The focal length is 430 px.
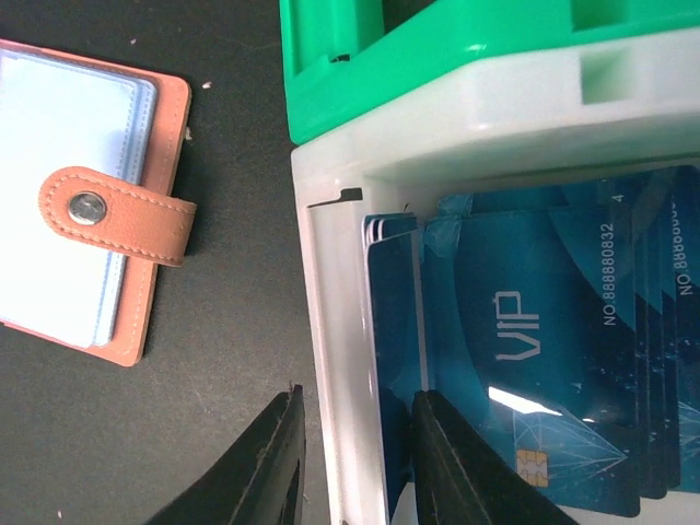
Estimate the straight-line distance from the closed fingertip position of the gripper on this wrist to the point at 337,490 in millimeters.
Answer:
18

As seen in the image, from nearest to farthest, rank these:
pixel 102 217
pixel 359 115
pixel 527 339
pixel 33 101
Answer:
pixel 359 115, pixel 527 339, pixel 102 217, pixel 33 101

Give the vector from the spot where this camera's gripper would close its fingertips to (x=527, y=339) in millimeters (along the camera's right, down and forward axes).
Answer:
(42, -14, 10)

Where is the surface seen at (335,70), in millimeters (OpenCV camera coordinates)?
(-2, -40, 87)

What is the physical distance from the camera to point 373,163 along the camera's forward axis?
0.270 feet

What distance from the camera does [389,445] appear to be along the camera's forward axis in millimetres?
89

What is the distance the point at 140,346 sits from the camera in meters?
0.15

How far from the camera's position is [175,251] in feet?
0.46

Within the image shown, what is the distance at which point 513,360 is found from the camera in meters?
0.11

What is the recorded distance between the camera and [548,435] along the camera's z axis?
0.350ft

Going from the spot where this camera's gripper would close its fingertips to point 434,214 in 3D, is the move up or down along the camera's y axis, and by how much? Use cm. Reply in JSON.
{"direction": "up", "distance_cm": 4.6}

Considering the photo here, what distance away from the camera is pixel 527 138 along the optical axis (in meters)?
0.06

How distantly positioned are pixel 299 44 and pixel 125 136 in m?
0.08

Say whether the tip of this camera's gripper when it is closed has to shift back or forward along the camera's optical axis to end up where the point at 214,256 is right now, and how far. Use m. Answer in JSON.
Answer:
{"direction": "forward", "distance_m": 0.055}

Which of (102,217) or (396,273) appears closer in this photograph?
(396,273)

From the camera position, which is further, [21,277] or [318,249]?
[21,277]

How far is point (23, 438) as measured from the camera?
173 millimetres

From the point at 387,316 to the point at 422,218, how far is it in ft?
0.10

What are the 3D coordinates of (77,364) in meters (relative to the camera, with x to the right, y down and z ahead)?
(-0.104, 0.039, 0.165)

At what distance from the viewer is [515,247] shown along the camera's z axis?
0.11m

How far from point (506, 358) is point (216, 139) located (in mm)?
115

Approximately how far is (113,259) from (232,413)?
0.227 ft

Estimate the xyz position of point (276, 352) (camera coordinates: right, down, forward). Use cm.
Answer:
(-2.4, 3.1, 15.0)

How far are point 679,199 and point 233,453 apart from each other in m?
0.11

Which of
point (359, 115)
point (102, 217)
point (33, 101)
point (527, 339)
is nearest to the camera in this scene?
point (359, 115)

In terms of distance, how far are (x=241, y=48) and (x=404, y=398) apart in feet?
0.40

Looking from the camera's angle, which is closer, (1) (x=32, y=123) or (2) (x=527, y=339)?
(2) (x=527, y=339)
